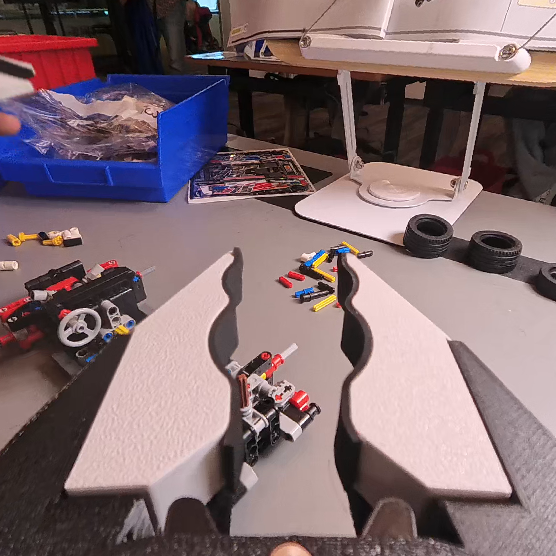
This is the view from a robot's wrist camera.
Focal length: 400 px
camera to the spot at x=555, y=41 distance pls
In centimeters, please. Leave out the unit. 30.4
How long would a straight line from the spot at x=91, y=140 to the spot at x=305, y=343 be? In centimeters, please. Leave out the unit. 39.2
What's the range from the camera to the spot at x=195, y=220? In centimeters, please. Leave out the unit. 45.1
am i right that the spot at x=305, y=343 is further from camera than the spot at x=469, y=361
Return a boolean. true
